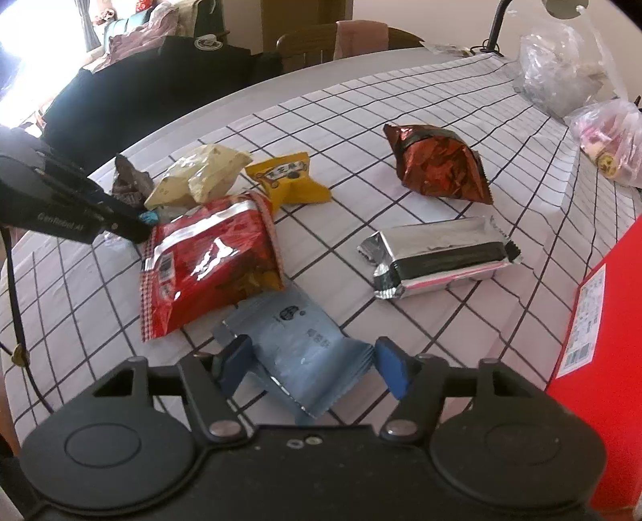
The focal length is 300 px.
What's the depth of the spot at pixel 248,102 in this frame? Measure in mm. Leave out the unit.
351
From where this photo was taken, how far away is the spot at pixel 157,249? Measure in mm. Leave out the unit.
186
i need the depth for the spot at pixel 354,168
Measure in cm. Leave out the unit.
26.6
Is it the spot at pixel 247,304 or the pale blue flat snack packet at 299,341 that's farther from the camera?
spot at pixel 247,304
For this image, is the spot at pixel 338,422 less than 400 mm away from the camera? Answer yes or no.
yes
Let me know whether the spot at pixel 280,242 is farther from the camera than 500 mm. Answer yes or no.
no
